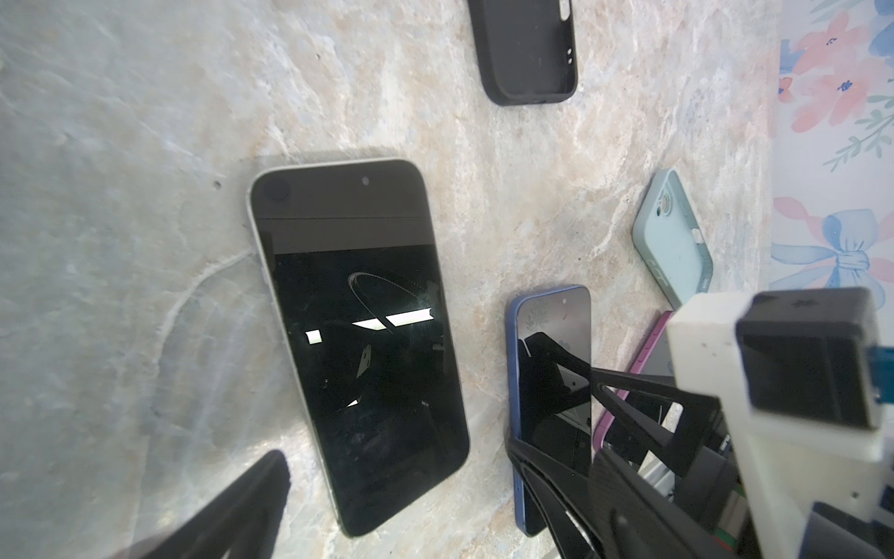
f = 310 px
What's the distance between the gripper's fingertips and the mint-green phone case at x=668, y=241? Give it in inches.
12.0 in.
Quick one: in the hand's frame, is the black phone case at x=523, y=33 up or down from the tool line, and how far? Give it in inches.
Up 5.1 in.
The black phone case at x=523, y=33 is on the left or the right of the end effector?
Right.
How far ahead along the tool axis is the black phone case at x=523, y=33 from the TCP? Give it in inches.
6.2 in.
